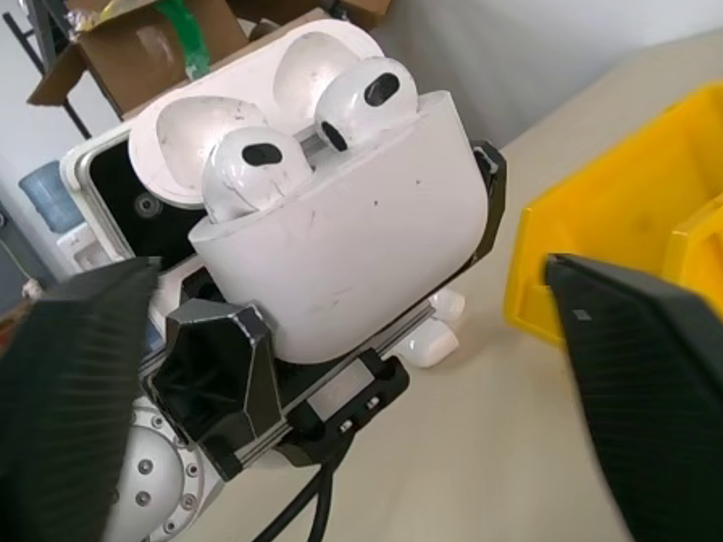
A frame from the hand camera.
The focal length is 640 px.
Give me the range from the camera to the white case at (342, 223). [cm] 10.8 centimeters.
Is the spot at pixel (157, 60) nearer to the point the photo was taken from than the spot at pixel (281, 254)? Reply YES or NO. NO.
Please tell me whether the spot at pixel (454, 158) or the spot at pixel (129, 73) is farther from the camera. The spot at pixel (129, 73).
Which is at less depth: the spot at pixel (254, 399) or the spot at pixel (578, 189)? The spot at pixel (254, 399).
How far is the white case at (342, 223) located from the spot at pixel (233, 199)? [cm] 1.9 centimeters.
